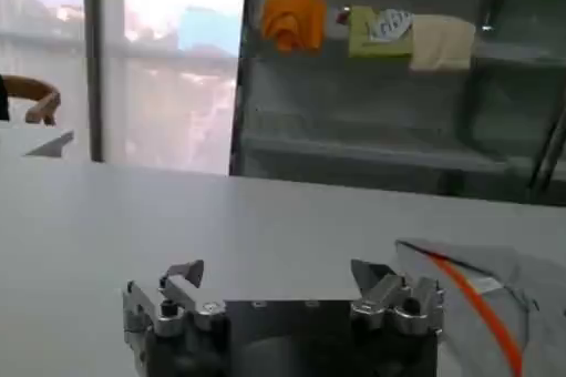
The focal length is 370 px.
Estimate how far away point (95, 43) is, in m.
1.674
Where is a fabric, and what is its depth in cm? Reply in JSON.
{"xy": [294, 13], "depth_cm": 105.8}
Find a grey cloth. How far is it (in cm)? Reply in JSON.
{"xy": [549, 304], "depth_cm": 38.8}
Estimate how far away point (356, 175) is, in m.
1.593
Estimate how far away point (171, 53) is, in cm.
167.8
